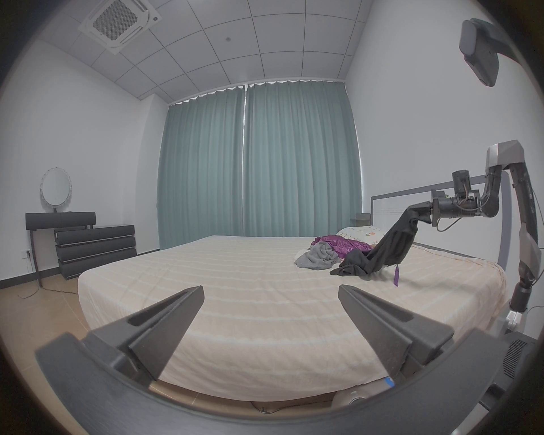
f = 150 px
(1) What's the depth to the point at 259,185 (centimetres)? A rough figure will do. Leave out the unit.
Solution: 201
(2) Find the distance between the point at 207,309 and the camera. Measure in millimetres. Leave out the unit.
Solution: 358
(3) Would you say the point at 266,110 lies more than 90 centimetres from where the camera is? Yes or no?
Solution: yes
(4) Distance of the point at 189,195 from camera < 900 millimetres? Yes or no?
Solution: no
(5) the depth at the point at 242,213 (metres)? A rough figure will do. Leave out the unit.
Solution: 2.04
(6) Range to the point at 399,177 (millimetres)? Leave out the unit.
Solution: 1064
